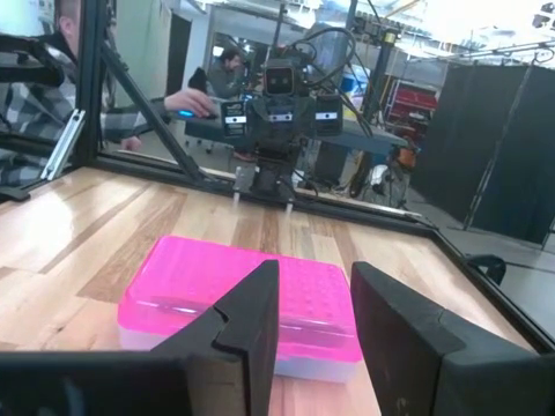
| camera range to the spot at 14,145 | 29.0 in |
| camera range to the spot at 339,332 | 12.3 in |
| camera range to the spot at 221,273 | 13.8 in |
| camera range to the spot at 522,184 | 138.9 in |
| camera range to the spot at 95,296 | 14.9 in |
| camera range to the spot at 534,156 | 135.9 in |
